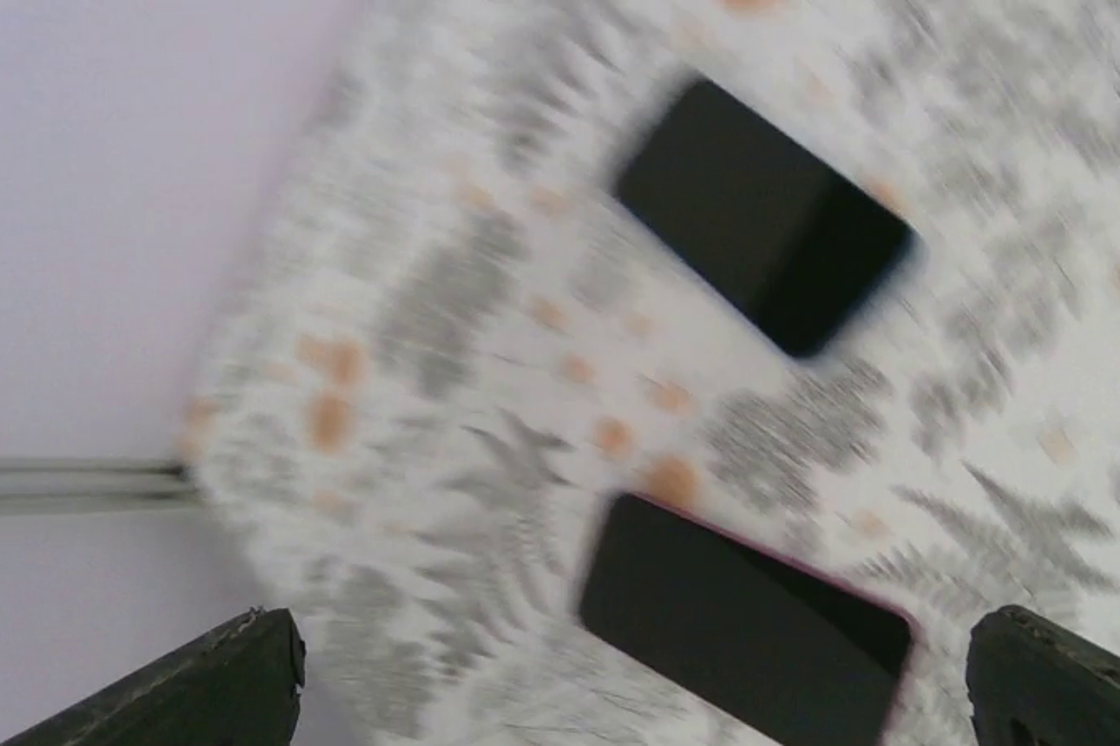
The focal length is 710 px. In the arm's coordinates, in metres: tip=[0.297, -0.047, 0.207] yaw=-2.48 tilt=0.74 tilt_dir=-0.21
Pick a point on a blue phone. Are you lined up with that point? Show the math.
Blue phone: pixel (771, 225)
Where the gripper would land if lowered straight down: (909, 526)
Gap right in the picture ≈ -0.049 m
Gap up in the picture ≈ 0.129 m
Picture right, in the arm's axes = (cos(yaw), sin(yaw)) = (cos(-2.48), sin(-2.48)) = (-0.789, -0.614)
Picture up, in the arm's axes = (-sin(yaw), cos(yaw)) = (0.614, -0.789)
Move = gap right · picture right + gap up · picture up = -0.049 · (-0.789, -0.614) + 0.129 · (0.614, -0.789) = (0.118, -0.072) m
Goal = tip + move = (0.297, -0.047) + (0.118, -0.072) = (0.415, -0.119) m
Distance to move = √(0.118² + (-0.072)²) = 0.138 m
Lined up (within 0.02 m)? 0.138 ≥ 0.02, so no
